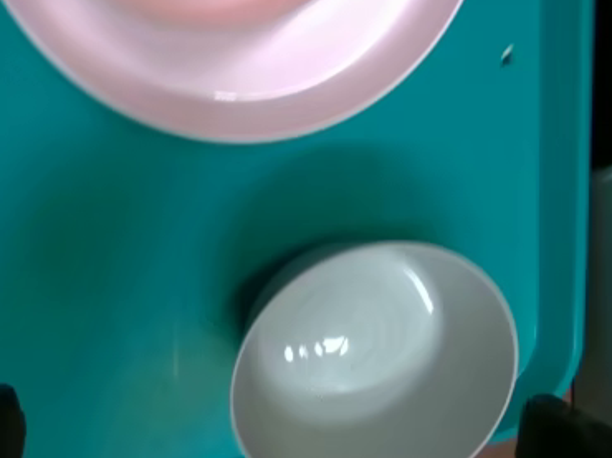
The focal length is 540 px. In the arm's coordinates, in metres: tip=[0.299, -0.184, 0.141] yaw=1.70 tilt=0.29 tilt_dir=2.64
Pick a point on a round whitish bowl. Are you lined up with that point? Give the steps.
Round whitish bowl: pixel (372, 386)
Where the gripper would land: (212, 228)
Gap right in the image ≈ 0.078 m
Gap up in the image ≈ -0.083 m
Image right, in the arm's axes = (cos(yaw), sin(yaw)) = (cos(1.70), sin(1.70)) = (-0.129, 0.992)
Image up, in the arm's axes = (-sin(yaw), cos(yaw)) = (-0.992, -0.129)
Move = gap right × image right + gap up × image up = 0.078 × (-0.129, 0.992) + (-0.083) × (-0.992, -0.129) = (0.072, 0.088) m
Target = tip + move = (0.299, -0.184) + (0.072, 0.088) = (0.371, -0.096) m
Length of the move = √(0.072² + 0.088²) = 0.114 m
Lined up (within 0.02 m)? 0.114 ≥ 0.02, so no
